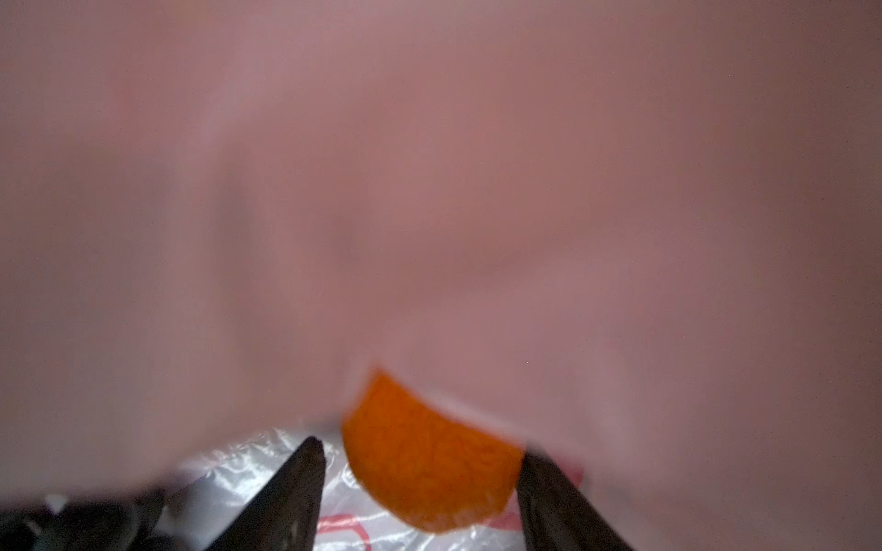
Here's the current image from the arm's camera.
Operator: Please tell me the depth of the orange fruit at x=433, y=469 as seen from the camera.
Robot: 79 millimetres
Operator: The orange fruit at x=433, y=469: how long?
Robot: 48 millimetres
